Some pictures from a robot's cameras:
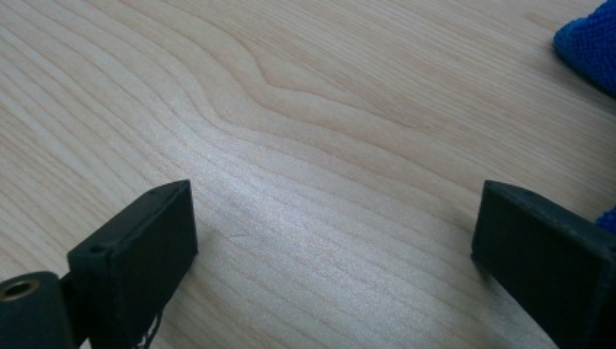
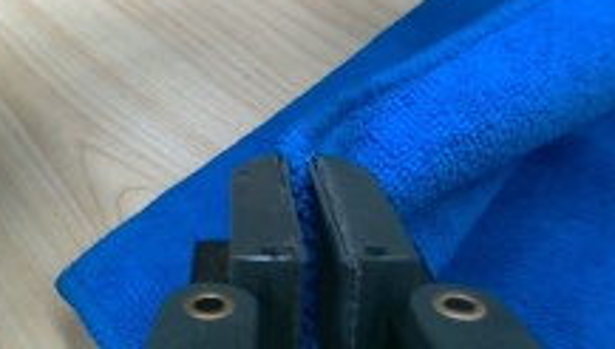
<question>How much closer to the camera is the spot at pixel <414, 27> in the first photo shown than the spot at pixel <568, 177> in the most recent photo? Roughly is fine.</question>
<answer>62 mm</answer>
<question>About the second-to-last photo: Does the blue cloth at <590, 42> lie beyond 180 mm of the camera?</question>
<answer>no</answer>
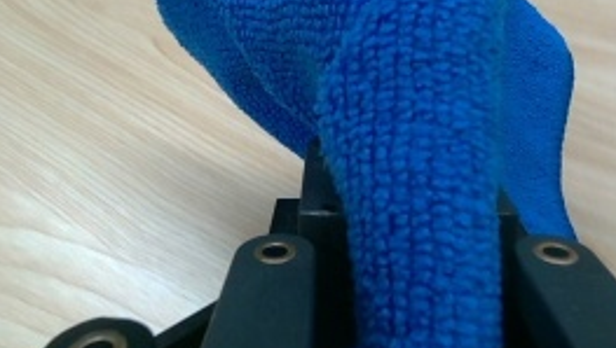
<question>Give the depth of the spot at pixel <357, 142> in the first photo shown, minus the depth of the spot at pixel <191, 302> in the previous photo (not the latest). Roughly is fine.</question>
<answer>47 mm</answer>
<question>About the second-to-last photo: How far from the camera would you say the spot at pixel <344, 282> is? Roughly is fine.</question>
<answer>78 mm</answer>
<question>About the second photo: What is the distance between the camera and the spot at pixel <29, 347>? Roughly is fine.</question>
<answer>179 mm</answer>
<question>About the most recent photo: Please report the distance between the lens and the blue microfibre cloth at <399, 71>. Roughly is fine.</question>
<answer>71 mm</answer>
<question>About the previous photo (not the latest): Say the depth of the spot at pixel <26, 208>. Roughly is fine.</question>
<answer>209 mm</answer>
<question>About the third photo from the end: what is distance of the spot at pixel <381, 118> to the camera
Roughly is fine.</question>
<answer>123 mm</answer>
